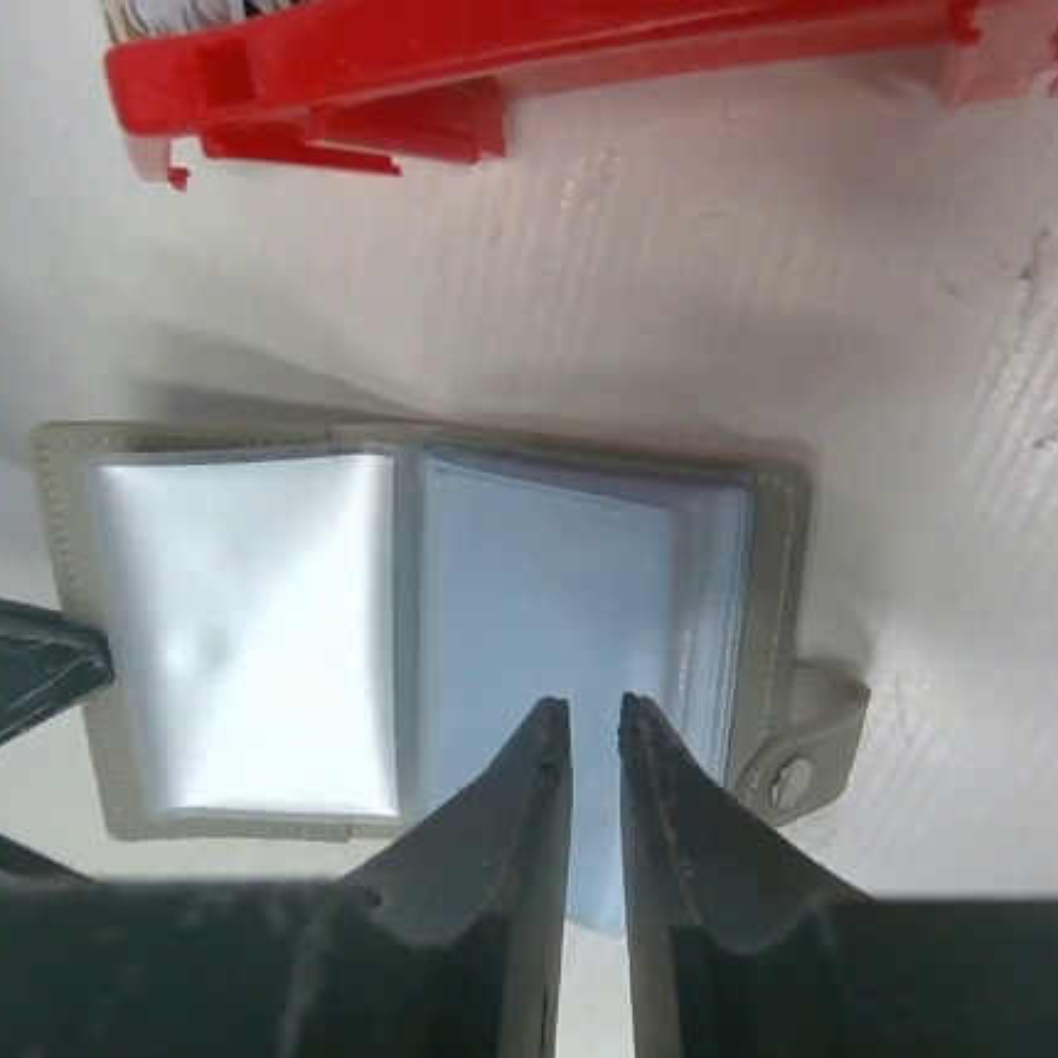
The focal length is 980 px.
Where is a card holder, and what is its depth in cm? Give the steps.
Location: (330, 604)
Edge pixels: (108, 632), (862, 711)
Span in the image = √((862 - 108)² + (711 - 632)²) = 758 px
True span ≈ 16.6 cm
Distance = focal length · true span / span in the image = 980 · 16.6 / 758 = 21.5 cm
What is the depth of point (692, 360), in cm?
18.6
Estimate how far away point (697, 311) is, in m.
0.183
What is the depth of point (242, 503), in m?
0.207
